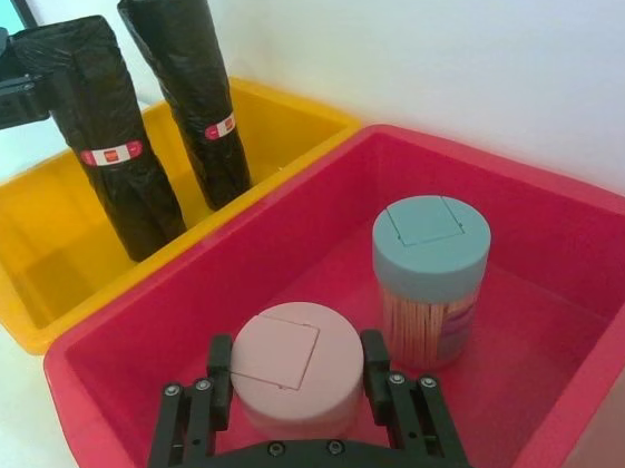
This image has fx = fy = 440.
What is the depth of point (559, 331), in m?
0.219
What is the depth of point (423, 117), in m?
0.266
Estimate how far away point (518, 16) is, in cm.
20.0
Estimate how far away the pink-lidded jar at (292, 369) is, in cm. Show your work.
True size ≈ 4.8 cm
Opposite edges: (231, 369), (363, 369)
Size in the image = 363 - 231 = 132 px
Distance from the camera = focal length · true size / size in the image = 440 · 4.8 / 132 = 16.0 cm
